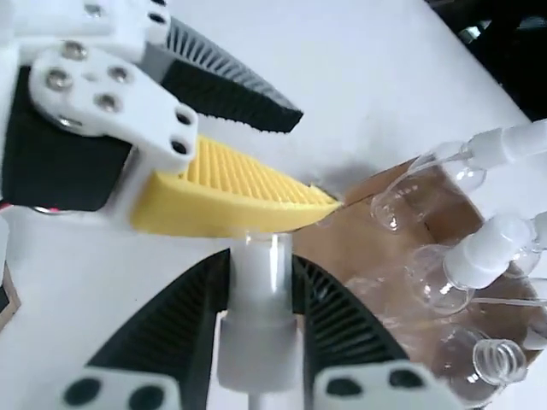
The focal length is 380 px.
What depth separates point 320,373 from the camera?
81 mm

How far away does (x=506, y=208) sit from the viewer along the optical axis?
39.9 cm

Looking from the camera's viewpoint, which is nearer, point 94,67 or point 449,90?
point 94,67

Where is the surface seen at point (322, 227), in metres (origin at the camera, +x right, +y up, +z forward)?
(0.034, -0.018, 0.317)

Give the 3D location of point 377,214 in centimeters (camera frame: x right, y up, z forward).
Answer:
(8.5, -0.8, 34.0)

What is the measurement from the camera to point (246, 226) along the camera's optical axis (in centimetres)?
12.1

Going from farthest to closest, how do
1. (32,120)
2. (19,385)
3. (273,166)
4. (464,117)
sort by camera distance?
1. (464,117)
2. (273,166)
3. (19,385)
4. (32,120)

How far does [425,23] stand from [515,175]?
9.02 inches

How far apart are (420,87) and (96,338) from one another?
0.407 meters

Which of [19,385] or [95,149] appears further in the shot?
[19,385]

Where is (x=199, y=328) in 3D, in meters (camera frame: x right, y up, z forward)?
(-0.020, -0.031, 0.097)

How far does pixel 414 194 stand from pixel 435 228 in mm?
40

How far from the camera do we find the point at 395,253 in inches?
13.14

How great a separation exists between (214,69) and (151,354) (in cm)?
9.1

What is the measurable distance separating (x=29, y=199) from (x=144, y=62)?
54 mm

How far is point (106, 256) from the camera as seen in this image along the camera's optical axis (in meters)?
0.257

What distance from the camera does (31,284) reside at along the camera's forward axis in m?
0.234

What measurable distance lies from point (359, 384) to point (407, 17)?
52.5cm

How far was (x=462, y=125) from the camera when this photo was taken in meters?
0.437

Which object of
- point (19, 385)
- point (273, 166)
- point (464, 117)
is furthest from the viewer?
point (464, 117)

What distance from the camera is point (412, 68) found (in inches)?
17.93

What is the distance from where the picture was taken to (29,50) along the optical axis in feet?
0.289

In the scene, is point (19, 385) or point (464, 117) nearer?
point (19, 385)
